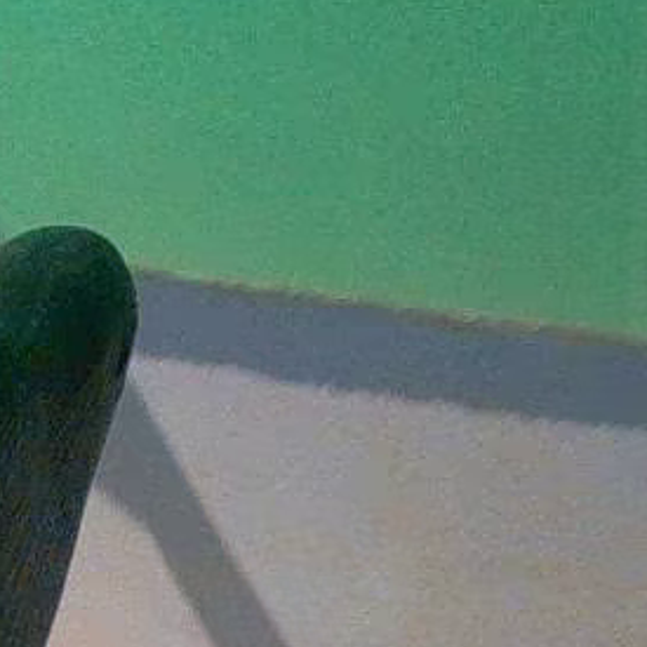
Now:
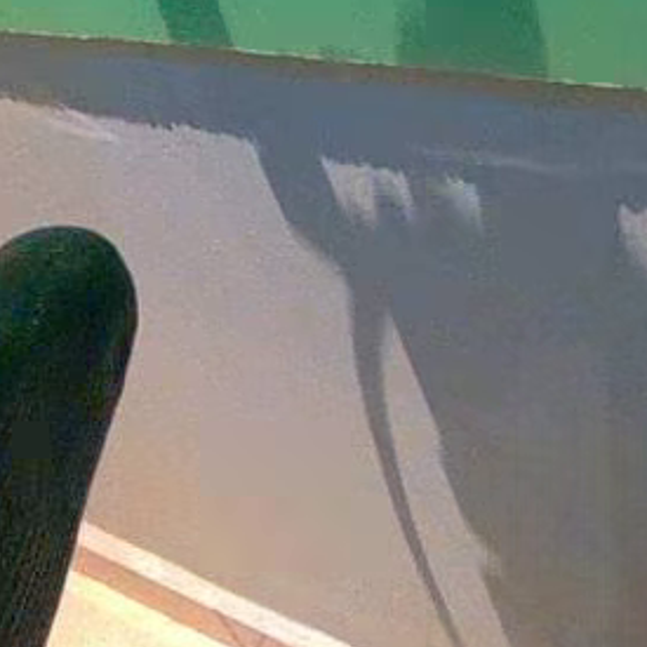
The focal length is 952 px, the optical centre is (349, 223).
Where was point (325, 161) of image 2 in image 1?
hidden
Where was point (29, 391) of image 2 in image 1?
on the gripper
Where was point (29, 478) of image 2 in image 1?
on the gripper
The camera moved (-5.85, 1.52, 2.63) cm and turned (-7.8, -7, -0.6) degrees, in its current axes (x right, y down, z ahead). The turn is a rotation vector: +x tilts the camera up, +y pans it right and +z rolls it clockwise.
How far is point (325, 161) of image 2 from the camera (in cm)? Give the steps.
Same point in image 1: hidden, so can't triangulate
Depth by eye ≈ 27.8 cm
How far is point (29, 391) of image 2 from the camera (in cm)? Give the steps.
Same point in image 1: it moves with the camera, so can't triangulate
Depth by eye ≈ 7.5 cm
